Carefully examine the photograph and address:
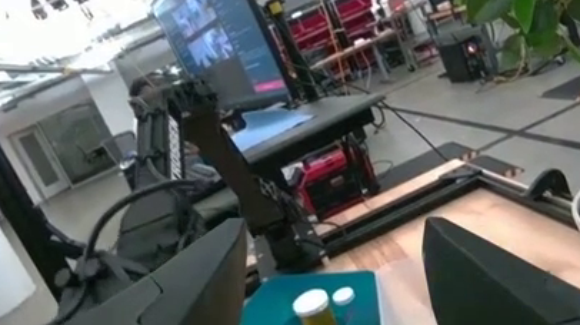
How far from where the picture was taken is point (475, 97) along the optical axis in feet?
16.212

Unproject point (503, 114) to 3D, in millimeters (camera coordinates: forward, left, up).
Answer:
(4083, -1891, 424)

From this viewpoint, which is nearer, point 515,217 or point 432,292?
point 432,292

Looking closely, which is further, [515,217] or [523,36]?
[515,217]

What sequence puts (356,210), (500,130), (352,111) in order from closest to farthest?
1. (356,210)
2. (352,111)
3. (500,130)

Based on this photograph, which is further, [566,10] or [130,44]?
[130,44]

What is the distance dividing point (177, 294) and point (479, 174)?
34.96 inches

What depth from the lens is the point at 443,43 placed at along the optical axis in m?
5.627

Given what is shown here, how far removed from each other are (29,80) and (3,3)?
0.782 meters

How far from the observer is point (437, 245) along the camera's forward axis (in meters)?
0.093

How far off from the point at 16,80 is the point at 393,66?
4.431 metres

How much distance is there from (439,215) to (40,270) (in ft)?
2.252

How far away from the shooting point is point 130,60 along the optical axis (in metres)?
5.004

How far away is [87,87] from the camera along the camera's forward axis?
16.248ft

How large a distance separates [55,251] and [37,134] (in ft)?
15.642

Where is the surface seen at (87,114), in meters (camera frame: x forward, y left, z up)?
(5.009, 2.210, 0.522)

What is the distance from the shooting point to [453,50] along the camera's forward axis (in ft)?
18.200

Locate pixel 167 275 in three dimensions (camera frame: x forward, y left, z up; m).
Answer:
(0.077, 0.020, -0.019)

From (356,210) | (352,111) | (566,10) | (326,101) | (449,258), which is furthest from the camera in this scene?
(326,101)

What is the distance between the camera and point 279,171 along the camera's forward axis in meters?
1.299

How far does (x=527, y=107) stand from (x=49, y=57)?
4667 mm

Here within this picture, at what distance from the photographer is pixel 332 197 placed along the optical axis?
3376 millimetres

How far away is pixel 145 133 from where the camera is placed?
1.666 ft
